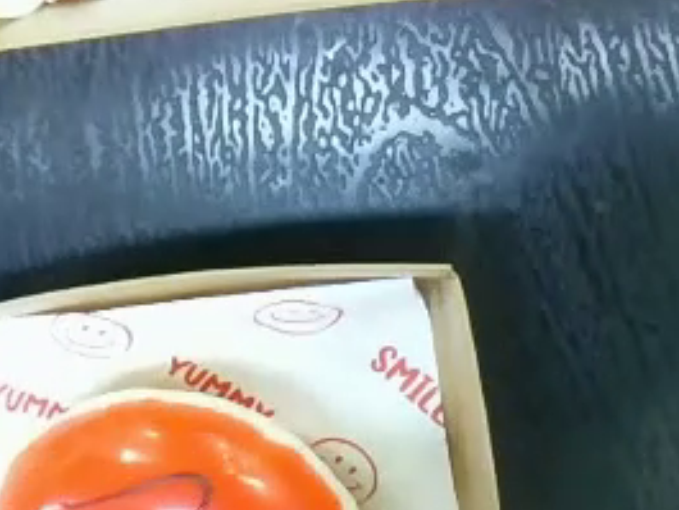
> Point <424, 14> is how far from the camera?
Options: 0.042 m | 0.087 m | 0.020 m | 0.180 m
0.180 m
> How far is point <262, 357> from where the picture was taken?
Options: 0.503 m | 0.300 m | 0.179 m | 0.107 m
0.179 m
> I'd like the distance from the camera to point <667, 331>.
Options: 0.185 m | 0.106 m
0.185 m
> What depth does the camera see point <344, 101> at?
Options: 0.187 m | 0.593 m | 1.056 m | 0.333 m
0.187 m
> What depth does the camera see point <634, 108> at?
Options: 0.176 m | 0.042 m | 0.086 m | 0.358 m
0.176 m
